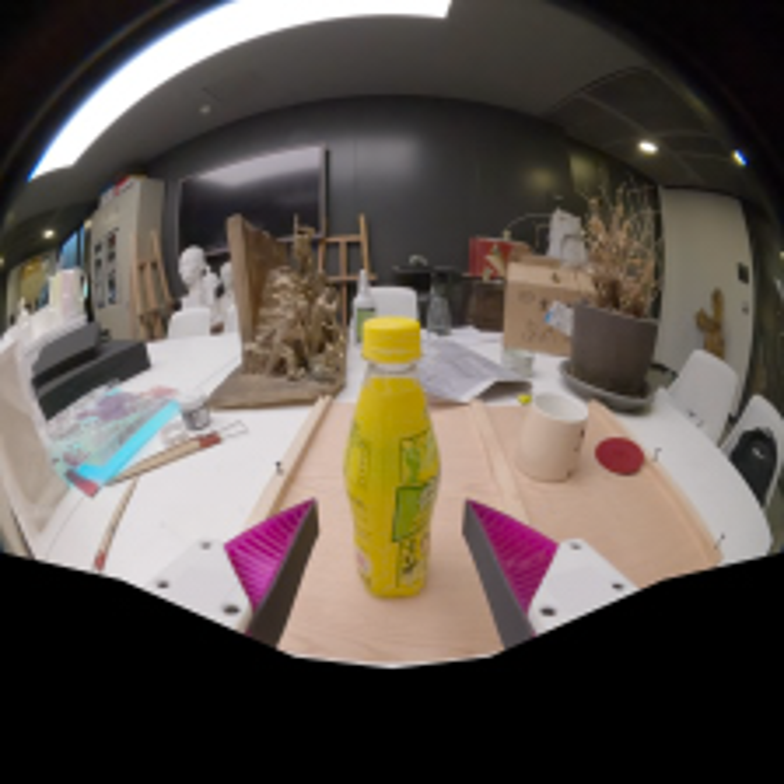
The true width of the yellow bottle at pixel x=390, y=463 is 5.3 cm.
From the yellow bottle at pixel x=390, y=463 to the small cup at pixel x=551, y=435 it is 25.8 cm.
